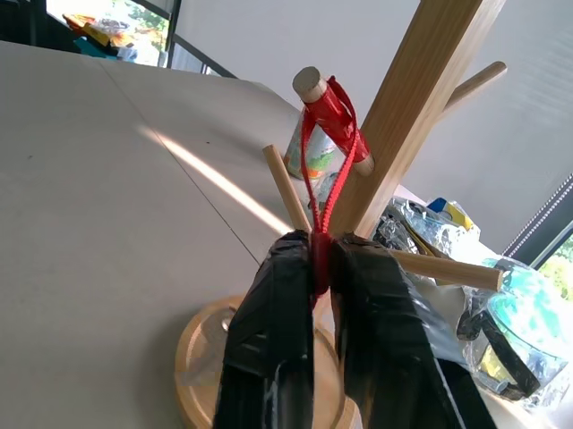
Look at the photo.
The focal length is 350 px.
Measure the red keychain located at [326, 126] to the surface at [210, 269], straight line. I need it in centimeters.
~21.8 cm.

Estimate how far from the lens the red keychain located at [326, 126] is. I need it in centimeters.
~11.2 cm.

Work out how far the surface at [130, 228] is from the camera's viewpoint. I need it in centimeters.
~30.5 cm.

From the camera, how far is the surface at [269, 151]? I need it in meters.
~0.181 m.

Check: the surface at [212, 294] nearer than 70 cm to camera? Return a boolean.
True

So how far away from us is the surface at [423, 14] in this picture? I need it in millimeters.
~128 mm.

